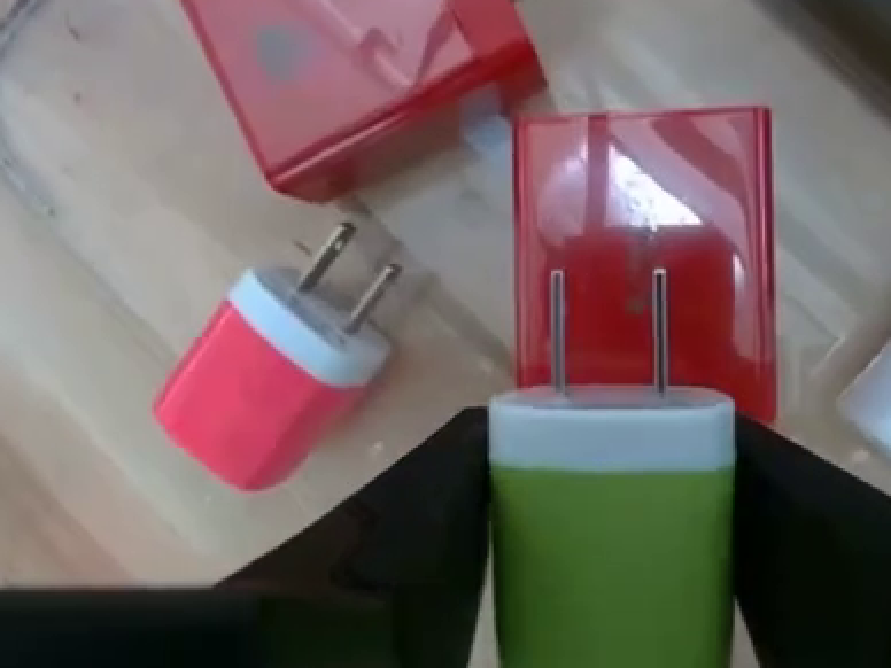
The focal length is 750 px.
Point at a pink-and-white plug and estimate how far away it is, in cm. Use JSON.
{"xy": [281, 366], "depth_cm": 13.4}
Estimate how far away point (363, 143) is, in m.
0.136
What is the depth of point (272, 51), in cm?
13.3
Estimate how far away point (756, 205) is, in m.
0.115
